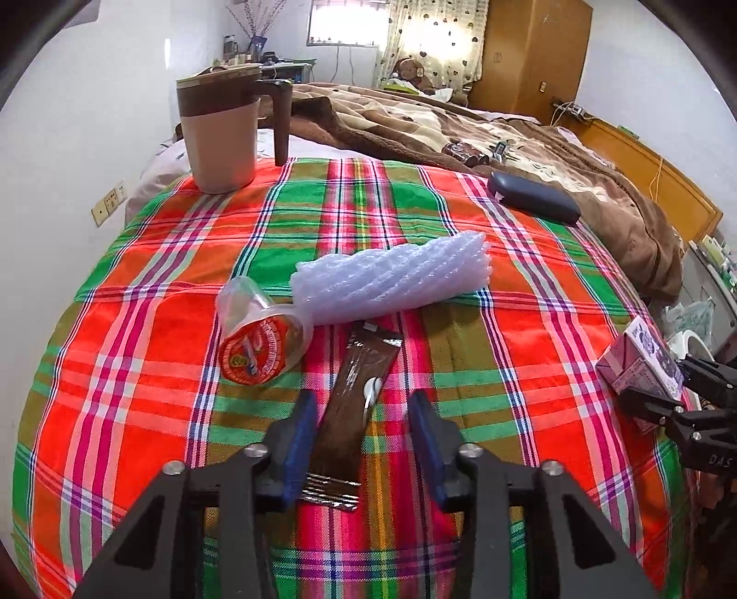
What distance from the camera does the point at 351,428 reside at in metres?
0.116

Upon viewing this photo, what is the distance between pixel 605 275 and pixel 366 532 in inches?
12.65

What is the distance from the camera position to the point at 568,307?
0.595ft

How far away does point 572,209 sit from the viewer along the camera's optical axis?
0.280m

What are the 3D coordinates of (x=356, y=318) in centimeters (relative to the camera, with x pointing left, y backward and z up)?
(0.4, -13.8, 0.3)

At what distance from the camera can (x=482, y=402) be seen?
12.9 cm

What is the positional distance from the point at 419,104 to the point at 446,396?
1483mm

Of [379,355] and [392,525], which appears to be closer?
[392,525]

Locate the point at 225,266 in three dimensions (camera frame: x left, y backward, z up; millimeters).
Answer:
(93, -170, 38)

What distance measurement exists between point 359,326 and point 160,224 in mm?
218

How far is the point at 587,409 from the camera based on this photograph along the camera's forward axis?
0.420 feet

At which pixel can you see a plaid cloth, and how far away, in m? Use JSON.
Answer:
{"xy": [152, 350], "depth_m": 0.125}

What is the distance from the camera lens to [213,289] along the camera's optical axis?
15.6cm

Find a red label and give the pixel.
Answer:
[260,341]

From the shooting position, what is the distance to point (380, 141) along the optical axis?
0.463 metres

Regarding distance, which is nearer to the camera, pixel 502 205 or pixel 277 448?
pixel 277 448

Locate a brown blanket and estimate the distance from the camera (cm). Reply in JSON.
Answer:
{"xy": [530, 152], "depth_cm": 84.8}

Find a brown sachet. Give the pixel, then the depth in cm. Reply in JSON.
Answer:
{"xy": [357, 406], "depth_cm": 12.2}

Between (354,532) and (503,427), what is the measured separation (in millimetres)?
84

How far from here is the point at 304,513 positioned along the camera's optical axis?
0.302 feet

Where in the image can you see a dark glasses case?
(532,198)

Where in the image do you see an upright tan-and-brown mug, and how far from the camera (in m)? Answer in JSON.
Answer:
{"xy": [221, 134], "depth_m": 0.192}

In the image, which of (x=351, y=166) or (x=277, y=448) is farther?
(x=351, y=166)
